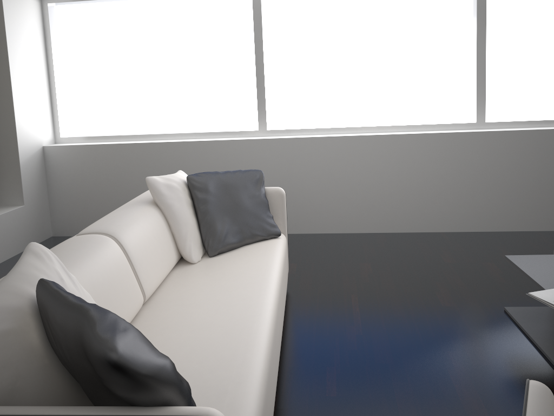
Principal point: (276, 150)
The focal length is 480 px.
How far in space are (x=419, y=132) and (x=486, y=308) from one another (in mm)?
1816

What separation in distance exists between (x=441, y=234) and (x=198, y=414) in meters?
3.57

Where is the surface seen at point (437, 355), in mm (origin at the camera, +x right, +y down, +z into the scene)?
(758, 963, 2242)

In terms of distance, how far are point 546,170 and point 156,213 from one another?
3.27m

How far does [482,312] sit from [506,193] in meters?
1.71

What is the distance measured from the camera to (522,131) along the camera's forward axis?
399 centimetres

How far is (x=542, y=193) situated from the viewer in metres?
4.03

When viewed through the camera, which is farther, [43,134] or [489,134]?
[43,134]

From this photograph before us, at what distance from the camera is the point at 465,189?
409 centimetres

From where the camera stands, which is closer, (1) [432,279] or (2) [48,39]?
(1) [432,279]

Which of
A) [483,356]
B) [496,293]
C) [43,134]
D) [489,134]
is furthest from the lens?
[43,134]

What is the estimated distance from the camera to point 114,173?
4417mm

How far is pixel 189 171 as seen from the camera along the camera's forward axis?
434cm

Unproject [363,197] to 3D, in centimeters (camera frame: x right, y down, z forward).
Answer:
(76, 42, 420)

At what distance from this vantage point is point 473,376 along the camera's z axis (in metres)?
2.07

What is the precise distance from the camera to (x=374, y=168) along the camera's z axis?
415 cm

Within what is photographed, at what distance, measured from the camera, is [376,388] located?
2018mm

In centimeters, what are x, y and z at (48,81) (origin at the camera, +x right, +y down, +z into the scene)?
(-220, -67, 459)

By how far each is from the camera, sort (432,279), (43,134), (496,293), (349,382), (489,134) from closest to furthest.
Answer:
1. (349,382)
2. (496,293)
3. (432,279)
4. (489,134)
5. (43,134)

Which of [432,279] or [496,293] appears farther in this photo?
[432,279]

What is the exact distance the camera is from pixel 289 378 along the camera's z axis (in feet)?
6.93

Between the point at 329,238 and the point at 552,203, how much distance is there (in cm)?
191

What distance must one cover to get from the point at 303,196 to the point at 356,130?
769 millimetres
